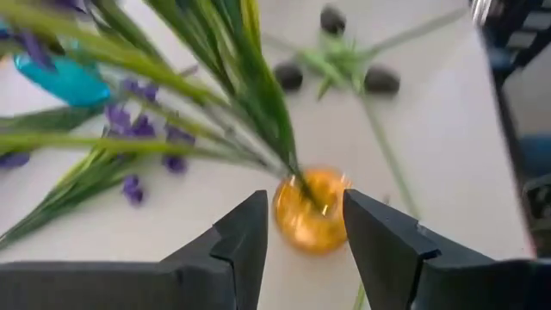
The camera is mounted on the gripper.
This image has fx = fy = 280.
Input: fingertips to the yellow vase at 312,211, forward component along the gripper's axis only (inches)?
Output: 3.4 inches
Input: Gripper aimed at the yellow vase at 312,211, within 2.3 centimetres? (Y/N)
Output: N
